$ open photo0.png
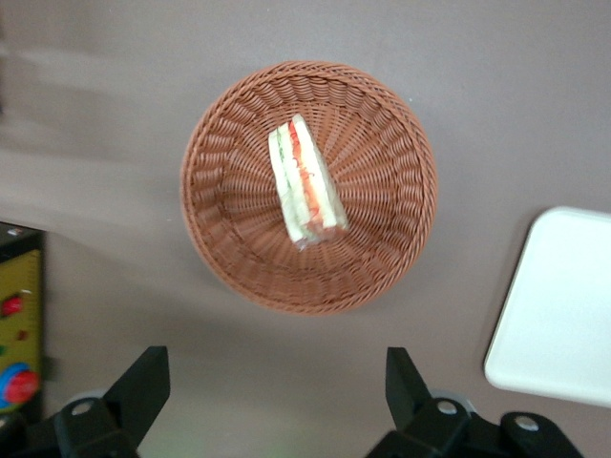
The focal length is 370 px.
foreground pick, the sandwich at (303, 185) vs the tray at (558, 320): the sandwich
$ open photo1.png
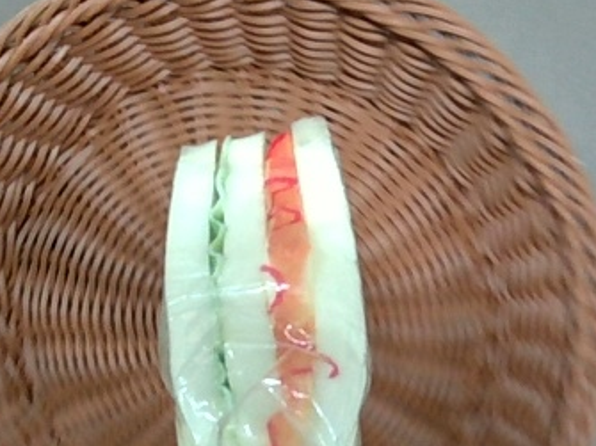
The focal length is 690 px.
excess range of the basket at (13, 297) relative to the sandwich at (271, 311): 16.9 cm
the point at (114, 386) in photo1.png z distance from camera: 31.3 cm
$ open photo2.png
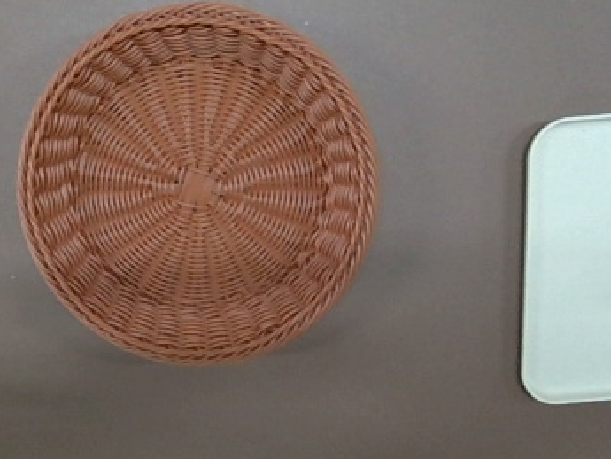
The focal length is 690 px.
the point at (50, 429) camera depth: 63.0 cm
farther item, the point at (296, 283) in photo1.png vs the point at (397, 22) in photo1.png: the point at (397, 22) in photo1.png
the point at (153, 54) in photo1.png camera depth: 28.9 cm
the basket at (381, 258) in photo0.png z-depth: 46.1 cm
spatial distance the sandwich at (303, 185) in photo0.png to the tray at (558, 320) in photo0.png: 40.8 cm
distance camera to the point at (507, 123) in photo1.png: 25.3 cm
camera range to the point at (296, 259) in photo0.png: 48.7 cm
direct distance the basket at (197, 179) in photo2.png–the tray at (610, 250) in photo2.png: 37.7 cm
